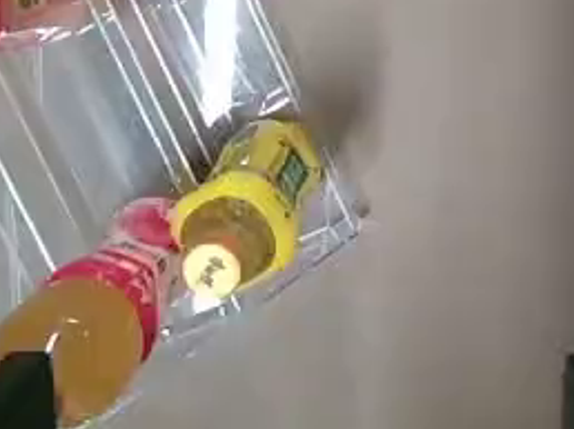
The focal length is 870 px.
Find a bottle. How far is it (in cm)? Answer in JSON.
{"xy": [234, 225], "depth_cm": 44.2}
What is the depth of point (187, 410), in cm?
66.5
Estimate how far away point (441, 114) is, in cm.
61.6
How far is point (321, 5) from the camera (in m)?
0.609
